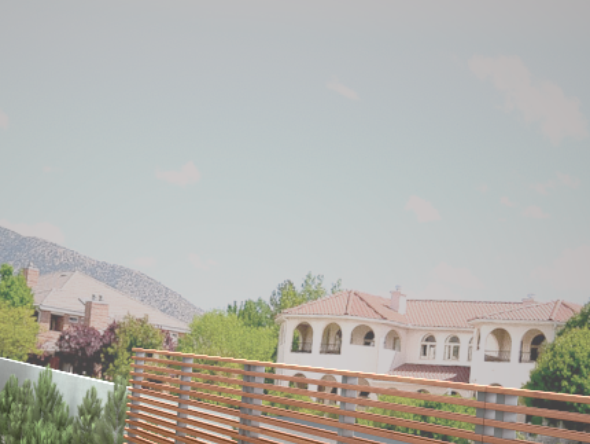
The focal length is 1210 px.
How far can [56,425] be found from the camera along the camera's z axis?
20076mm

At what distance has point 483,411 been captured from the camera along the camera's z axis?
646 cm

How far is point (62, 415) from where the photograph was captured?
20239 millimetres

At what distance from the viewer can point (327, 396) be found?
8233 millimetres

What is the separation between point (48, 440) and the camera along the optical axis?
19903 millimetres

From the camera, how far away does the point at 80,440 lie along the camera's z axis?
18425mm

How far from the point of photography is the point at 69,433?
65.3ft

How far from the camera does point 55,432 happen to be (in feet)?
66.1

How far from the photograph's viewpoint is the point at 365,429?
764cm
